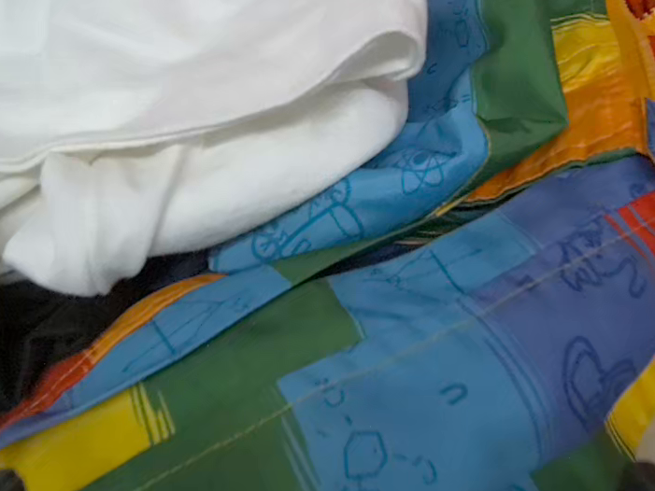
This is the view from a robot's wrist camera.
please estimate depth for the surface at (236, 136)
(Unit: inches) The camera is 6.6 in from the surface at (236, 136).
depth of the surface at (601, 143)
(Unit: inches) About 7.4 in from the camera.
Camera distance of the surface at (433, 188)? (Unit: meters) The depth is 0.174 m.
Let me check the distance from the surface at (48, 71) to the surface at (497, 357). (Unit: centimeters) My estimate is 14.3 cm.
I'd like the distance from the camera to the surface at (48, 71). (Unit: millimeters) Close to 178 mm.
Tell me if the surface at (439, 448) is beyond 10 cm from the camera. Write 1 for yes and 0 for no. 1
